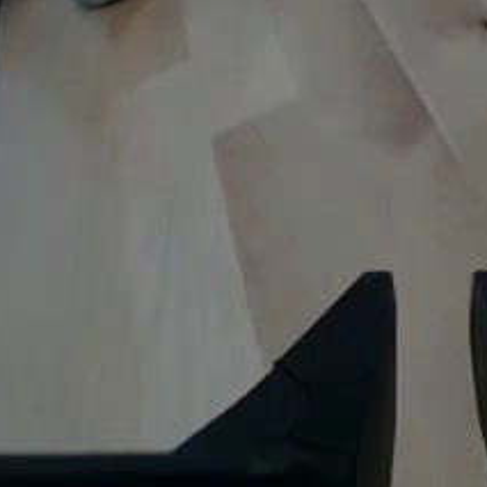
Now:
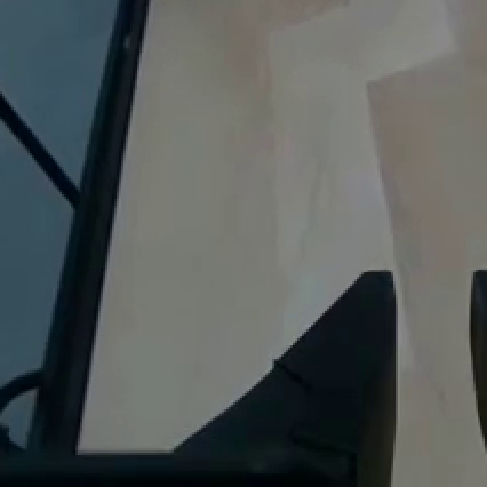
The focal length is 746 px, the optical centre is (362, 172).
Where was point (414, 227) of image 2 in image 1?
[266, 275]
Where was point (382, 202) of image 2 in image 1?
[234, 254]
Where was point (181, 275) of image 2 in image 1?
[37, 361]
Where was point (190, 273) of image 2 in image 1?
[46, 357]
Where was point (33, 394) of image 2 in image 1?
out of view
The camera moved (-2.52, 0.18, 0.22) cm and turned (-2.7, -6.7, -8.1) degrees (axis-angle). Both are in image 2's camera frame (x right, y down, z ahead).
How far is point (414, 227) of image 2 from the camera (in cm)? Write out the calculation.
Same point in image 1: (266, 275)
Lens distortion: small
Without the rotation = (266, 275) rotated by (2.7, 6.7, 8.1) degrees = (343, 230)
Disparity in x = 343 - 414 = -71 px
Pixels from centre = 343 - 362 = -19 px
Depth = (focal length · move right - pixels from centre · move ahead) / disparity = (746 · (-2.52) - (-19) · 0.22) / (-71) = (-1879.92 - (-4.18)) / (-71) = -1875.74 / (-71) = 26.4 cm
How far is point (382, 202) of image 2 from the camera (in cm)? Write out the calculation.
Same point in image 1: (234, 254)
Lens distortion: small
Without the rotation = (234, 254) rotated by (2.7, 6.7, 8.1) degrees = (315, 205)
Disparity in x = 315 - 382 = -67 px
Pixels from centre = 315 - 362 = -47 px
Depth = (focal length · move right - pixels from centre · move ahead) / disparity = (746 · (-2.52) - (-47) · 0.22) / (-67) = (-1879.92 - (-10.34)) / (-67) = -1869.58 / (-67) = 27.9 cm
